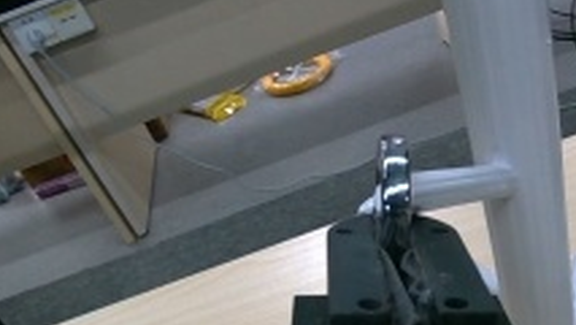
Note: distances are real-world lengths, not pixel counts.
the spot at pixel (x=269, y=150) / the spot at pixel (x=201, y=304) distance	5 feet
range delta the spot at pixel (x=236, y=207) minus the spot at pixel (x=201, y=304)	4 feet
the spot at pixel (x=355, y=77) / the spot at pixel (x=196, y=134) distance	2 feet
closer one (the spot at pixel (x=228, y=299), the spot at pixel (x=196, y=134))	the spot at pixel (x=228, y=299)
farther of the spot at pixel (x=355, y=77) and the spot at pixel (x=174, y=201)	the spot at pixel (x=355, y=77)
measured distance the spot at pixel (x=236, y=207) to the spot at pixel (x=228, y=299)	4 feet
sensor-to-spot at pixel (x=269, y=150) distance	7 feet
